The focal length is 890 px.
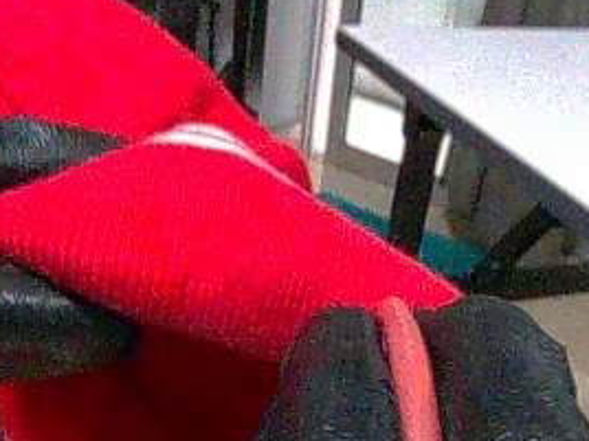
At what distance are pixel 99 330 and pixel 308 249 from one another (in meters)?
0.03

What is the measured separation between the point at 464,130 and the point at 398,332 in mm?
483

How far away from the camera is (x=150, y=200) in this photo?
0.361 ft

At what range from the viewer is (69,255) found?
10.7cm

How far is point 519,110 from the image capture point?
0.58m

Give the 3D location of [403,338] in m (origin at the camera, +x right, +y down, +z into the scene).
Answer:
(0.010, 0.011, 0.083)

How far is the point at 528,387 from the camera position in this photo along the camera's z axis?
0.232 ft

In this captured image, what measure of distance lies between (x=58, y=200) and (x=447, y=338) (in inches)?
2.14

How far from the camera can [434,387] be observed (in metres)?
0.08

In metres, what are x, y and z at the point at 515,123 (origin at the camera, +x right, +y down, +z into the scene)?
(0.138, -0.060, 0.547)

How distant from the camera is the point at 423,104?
1.991 ft

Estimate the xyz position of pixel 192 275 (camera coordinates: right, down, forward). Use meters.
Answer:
(-0.012, 0.007, 0.105)

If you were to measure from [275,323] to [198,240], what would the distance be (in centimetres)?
1.4

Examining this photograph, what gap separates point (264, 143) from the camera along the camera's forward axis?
0.15 m

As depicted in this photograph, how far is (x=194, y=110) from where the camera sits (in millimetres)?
157

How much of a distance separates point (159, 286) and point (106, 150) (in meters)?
0.03

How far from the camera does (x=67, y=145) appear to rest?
12.6 cm
